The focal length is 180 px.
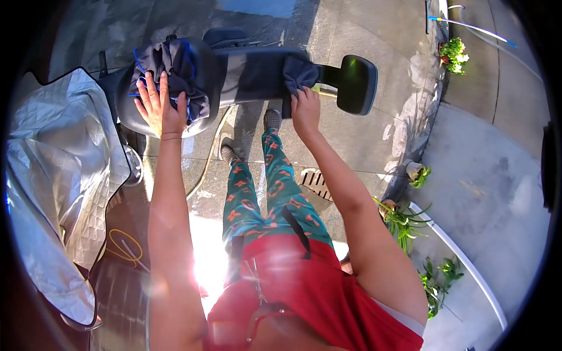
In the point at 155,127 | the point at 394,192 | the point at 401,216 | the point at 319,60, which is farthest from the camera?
the point at 394,192

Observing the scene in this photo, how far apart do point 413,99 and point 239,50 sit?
1773mm

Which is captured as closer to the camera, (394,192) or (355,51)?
(355,51)

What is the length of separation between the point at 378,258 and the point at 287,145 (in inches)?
43.73

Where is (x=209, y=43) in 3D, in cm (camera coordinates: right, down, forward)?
(-31.2, -53.4, 60.2)

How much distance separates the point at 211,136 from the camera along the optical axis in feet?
3.511

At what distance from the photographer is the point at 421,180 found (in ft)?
5.289

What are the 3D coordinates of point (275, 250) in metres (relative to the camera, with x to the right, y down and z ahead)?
(-0.014, 0.192, 0.375)

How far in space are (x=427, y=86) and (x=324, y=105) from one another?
4.308 ft

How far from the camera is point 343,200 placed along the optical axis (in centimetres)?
37.4

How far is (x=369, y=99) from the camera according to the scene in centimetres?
38.5

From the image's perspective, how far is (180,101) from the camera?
318 mm

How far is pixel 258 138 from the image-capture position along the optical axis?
1.182 m

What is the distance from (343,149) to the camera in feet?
4.742

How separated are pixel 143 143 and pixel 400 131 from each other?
2218 millimetres

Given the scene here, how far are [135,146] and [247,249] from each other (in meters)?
1.081

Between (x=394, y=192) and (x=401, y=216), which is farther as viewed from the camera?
(x=394, y=192)

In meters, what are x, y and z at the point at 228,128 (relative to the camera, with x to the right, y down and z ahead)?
(-0.335, -0.236, 1.085)

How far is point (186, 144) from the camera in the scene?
105.1 centimetres

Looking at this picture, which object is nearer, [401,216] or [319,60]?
[319,60]

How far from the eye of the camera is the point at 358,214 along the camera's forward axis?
34.2 cm

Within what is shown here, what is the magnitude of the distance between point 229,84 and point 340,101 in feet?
1.030

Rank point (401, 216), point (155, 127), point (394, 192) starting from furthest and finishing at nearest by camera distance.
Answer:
1. point (394, 192)
2. point (401, 216)
3. point (155, 127)
